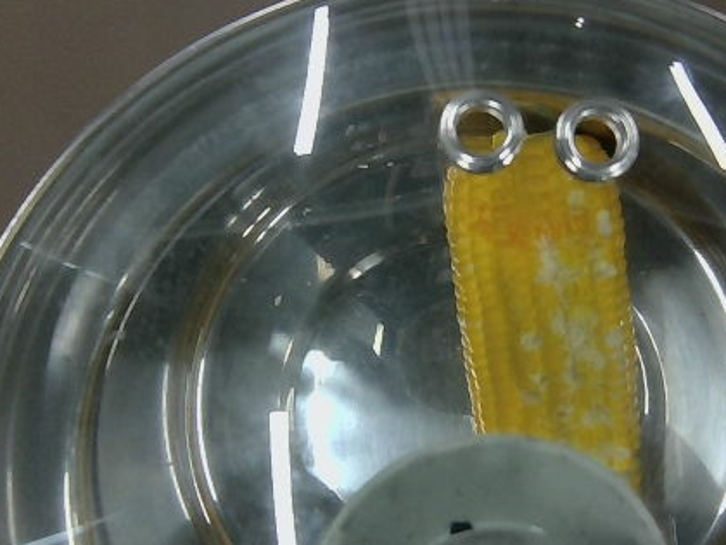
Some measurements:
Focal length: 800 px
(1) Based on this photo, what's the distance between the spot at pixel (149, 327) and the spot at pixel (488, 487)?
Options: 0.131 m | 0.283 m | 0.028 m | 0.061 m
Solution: 0.131 m
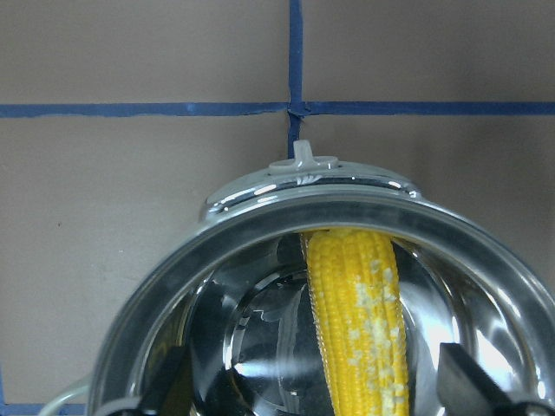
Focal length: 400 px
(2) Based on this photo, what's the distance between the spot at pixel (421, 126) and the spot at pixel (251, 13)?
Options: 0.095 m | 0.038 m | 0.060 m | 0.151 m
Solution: 0.151 m
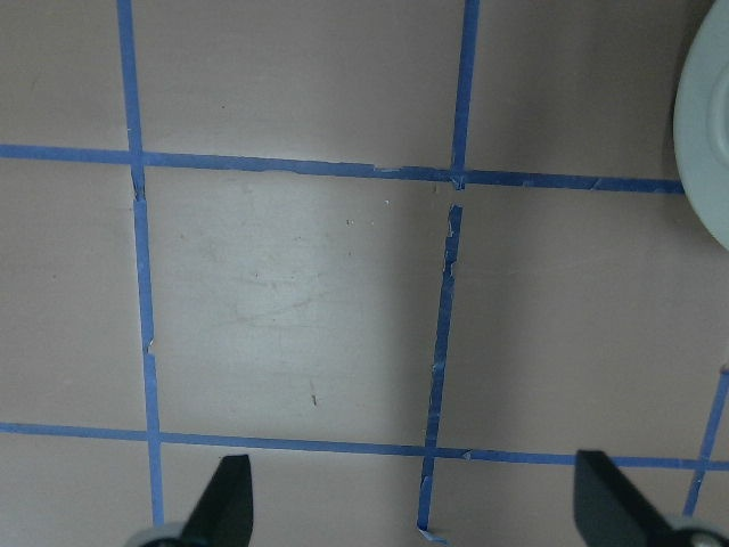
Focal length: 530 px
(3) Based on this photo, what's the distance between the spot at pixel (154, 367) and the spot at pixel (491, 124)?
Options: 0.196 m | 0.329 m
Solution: 0.329 m
